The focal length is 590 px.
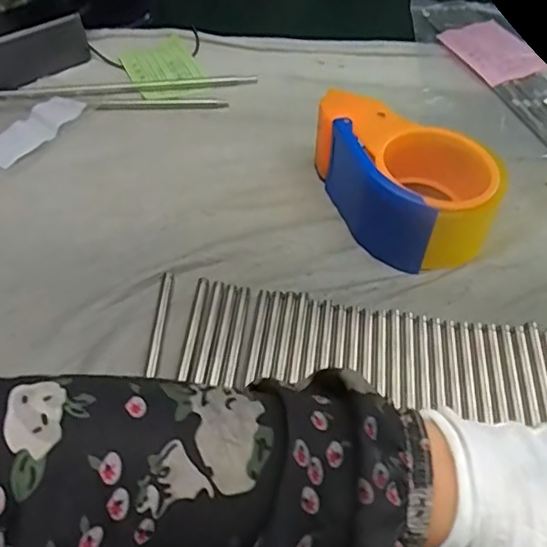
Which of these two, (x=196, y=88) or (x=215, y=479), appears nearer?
(x=215, y=479)

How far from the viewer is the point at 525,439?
261mm

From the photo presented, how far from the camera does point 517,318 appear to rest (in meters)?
0.357

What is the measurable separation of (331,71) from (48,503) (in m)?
0.479

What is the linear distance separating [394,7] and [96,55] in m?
0.457

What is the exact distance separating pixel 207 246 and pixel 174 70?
254mm

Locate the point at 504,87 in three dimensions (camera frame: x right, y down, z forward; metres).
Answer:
(0.208, -0.168, 0.529)

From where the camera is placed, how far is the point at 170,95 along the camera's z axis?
552 millimetres

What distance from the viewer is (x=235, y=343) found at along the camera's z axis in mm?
347

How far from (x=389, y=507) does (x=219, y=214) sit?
0.266m

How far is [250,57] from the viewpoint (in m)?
0.581

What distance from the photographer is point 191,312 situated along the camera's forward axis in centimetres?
36.6

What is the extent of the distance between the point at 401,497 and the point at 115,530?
0.098 meters

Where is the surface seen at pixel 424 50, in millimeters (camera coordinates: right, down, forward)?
(149, -221, 582)

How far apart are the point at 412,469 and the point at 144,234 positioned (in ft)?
0.864

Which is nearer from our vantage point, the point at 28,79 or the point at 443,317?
the point at 443,317

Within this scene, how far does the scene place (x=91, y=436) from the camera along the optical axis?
0.623 ft

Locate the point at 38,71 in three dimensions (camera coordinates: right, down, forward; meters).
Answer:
(-0.228, -0.196, 0.573)

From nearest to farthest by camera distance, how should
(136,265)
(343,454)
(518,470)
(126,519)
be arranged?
(126,519), (343,454), (518,470), (136,265)

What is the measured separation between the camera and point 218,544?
200 mm

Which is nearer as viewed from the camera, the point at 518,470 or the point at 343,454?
the point at 343,454

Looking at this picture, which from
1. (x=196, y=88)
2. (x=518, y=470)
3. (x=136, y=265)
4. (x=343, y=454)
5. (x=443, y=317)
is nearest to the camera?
(x=343, y=454)

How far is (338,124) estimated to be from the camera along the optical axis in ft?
1.316
